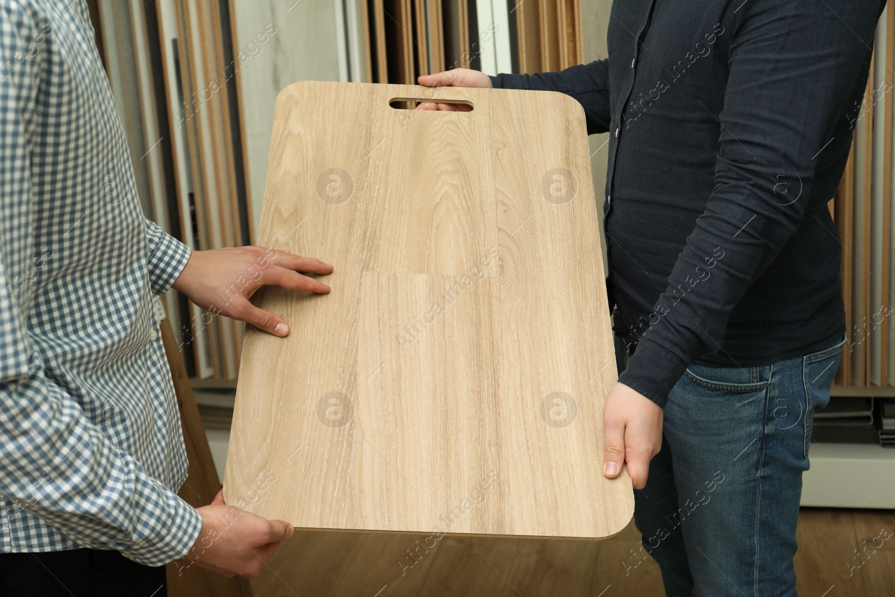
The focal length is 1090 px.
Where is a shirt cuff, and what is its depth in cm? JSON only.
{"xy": [174, 536], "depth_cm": 109.1}
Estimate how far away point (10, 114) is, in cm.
95.6
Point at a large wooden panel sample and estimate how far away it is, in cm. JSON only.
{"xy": [432, 321], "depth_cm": 122.0}
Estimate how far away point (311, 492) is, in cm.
109.9
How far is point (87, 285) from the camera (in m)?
1.102
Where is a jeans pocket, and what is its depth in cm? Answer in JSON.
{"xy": [818, 383], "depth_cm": 133.4}
